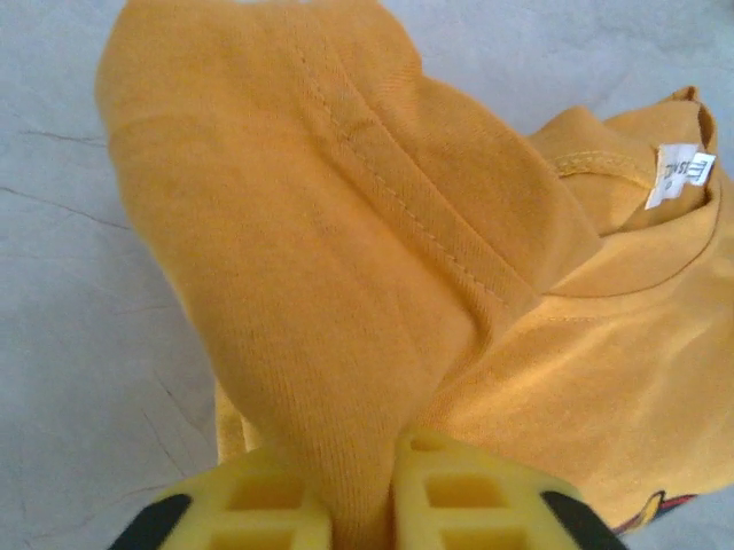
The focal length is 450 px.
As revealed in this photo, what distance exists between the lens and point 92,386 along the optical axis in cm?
11.7

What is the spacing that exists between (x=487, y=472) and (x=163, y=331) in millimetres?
96

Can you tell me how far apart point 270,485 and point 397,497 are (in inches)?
0.80

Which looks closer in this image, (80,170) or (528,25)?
(80,170)

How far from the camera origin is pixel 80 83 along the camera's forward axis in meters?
0.122

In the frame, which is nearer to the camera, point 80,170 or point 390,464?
point 390,464

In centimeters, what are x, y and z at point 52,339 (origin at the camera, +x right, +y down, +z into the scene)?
(-7.9, 1.6, 11.4)

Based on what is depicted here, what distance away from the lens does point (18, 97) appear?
0.377ft

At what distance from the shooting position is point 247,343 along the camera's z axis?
0.072m

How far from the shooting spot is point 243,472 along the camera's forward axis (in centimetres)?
7.2

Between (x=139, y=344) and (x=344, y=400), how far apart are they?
0.257 ft

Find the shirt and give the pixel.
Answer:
[344, 230]

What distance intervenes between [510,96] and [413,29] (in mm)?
59

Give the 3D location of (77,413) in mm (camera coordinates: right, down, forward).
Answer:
(-73, 35, 115)

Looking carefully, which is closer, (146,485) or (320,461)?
(320,461)

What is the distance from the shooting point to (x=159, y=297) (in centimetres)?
12.7

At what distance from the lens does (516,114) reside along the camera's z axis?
0.213m

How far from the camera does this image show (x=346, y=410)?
0.071m
